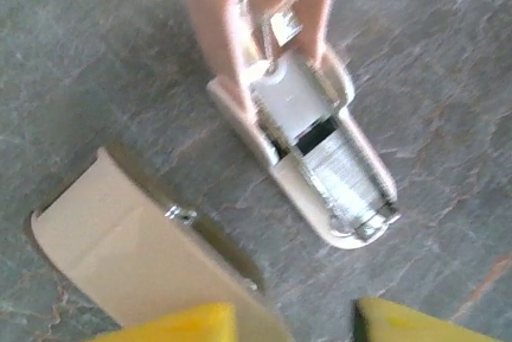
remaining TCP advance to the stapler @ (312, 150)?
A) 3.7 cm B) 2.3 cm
A
